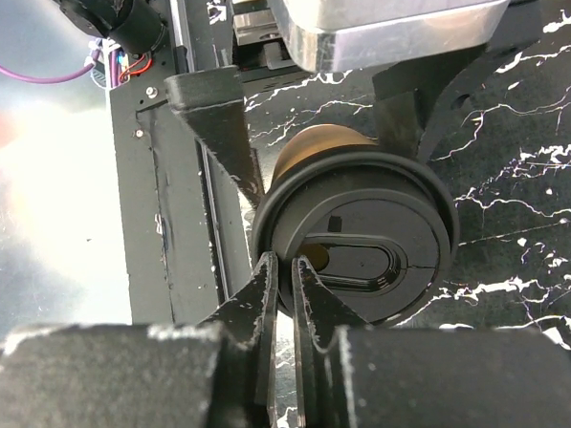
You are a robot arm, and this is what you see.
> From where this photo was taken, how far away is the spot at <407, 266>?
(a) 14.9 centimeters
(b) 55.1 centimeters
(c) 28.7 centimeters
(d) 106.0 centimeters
a
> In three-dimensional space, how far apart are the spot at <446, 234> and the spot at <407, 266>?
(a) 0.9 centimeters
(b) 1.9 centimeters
b
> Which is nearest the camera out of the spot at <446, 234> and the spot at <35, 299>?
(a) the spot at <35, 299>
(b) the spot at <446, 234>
b
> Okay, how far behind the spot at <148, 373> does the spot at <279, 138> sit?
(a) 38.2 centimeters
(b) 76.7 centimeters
a
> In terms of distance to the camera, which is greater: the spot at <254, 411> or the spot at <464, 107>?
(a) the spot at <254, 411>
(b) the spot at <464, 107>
b
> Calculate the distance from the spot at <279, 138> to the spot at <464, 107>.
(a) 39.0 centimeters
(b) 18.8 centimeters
b
